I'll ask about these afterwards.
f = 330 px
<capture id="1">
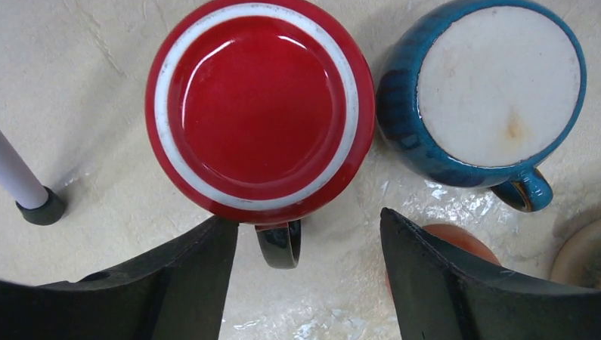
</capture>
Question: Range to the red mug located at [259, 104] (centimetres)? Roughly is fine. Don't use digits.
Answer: Eleven centimetres

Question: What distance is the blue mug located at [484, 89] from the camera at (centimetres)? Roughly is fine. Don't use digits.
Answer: Thirteen centimetres

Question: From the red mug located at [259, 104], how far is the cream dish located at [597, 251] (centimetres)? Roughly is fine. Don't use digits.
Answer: Eighteen centimetres

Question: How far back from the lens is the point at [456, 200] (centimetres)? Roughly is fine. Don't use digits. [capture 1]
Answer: Nineteen centimetres

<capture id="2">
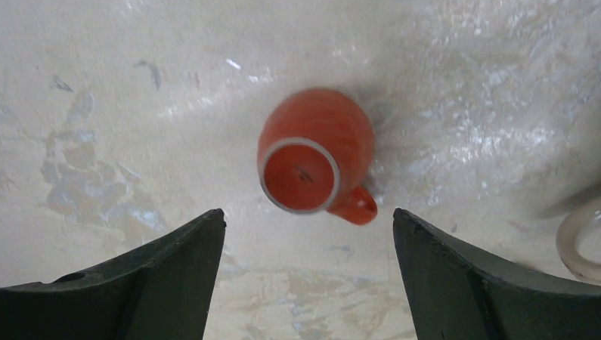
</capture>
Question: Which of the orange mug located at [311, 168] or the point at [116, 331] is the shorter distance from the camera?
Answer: The point at [116, 331]

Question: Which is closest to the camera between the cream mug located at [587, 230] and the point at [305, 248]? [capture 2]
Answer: The cream mug located at [587, 230]

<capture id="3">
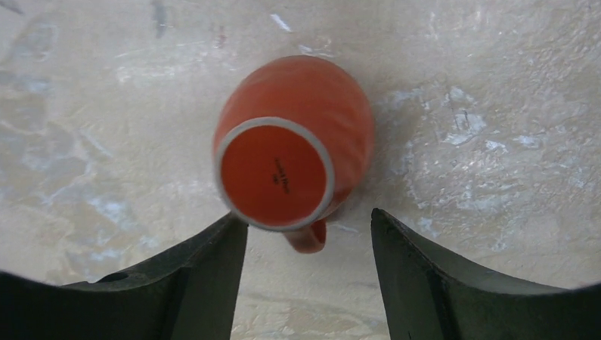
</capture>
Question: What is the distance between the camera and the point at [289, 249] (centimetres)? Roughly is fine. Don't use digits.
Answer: Eighteen centimetres

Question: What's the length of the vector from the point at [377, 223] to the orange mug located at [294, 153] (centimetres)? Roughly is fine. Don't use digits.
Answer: Six centimetres

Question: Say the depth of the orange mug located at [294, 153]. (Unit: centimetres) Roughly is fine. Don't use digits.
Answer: Ten centimetres

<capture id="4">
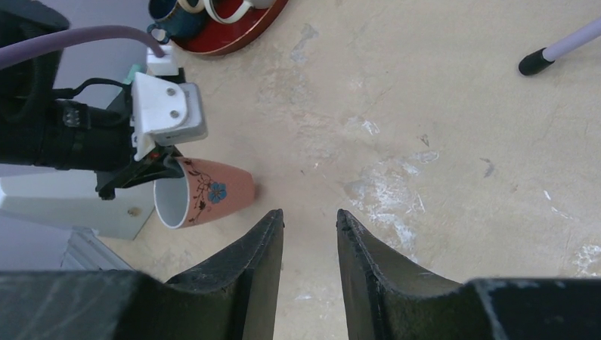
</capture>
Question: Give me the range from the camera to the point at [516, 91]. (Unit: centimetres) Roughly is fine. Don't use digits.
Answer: Thirty-two centimetres

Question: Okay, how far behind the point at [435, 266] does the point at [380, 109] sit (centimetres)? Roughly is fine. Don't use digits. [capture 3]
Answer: Six centimetres

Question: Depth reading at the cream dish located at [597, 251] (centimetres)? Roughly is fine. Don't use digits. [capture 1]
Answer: Sixteen centimetres

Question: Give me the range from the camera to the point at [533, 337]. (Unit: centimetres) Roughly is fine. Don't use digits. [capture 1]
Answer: Five centimetres

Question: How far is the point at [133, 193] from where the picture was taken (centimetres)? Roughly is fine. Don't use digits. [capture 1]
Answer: Twenty-one centimetres

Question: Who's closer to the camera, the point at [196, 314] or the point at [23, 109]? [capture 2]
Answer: The point at [196, 314]

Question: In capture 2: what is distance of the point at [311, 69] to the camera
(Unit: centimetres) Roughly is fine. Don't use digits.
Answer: Eighteen centimetres

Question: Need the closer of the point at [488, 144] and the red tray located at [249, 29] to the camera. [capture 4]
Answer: The point at [488, 144]

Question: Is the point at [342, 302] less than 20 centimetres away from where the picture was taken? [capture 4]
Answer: No

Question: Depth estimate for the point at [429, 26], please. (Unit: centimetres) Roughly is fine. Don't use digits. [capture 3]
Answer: Thirteen centimetres

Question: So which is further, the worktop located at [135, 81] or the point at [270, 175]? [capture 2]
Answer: The worktop located at [135, 81]

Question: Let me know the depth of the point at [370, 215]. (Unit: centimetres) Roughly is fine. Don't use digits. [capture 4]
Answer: Thirty-eight centimetres

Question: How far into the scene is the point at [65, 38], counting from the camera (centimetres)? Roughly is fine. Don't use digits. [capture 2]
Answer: Twenty-one centimetres

